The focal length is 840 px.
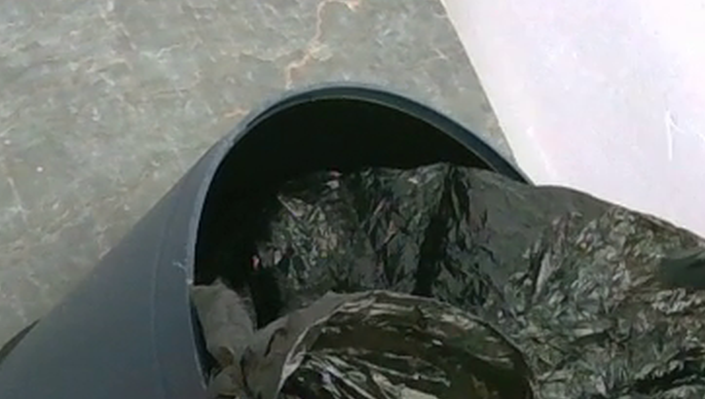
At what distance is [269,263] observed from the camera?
0.34 meters

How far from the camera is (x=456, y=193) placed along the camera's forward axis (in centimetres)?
35.0

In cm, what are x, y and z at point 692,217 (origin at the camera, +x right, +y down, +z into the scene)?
(31.4, 1.9, 81.7)

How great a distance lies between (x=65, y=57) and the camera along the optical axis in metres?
0.59

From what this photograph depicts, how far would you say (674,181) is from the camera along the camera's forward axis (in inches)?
32.52

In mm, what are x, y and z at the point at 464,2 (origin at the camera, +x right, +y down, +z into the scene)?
(121, -214, 982)

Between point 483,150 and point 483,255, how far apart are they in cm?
6.5

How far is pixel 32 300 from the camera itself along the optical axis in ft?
1.61

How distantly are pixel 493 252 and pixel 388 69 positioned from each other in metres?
0.52

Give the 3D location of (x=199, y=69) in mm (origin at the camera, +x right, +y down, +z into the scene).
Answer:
(-122, -101, 672)

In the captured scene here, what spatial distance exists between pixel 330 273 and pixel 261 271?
0.090 ft

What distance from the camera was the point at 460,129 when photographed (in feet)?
1.24

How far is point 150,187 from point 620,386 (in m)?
0.39

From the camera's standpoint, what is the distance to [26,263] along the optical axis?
501mm

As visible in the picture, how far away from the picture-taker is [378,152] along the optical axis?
14.78 inches

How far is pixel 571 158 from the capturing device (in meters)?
0.90

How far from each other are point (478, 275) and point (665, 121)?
56.9 centimetres
